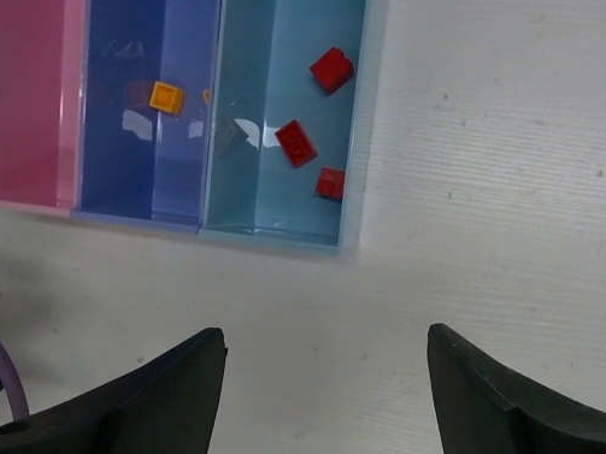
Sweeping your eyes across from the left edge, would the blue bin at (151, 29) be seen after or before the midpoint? before
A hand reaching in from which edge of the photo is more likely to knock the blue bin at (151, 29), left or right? left
